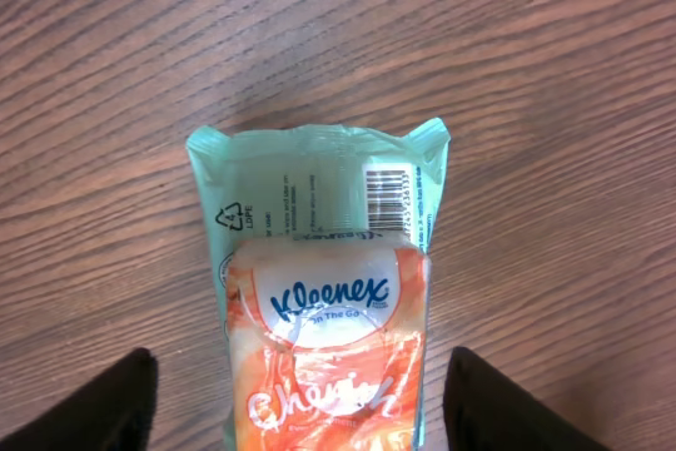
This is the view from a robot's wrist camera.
How far should you strafe to line up with the barcode?
Right: 30 millimeters.
What distance lies between the teal packet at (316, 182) and the tips of the gripper?
54 millimeters.
How far should I advance the hand so its fingertips are level with the barcode?
47 millimeters.
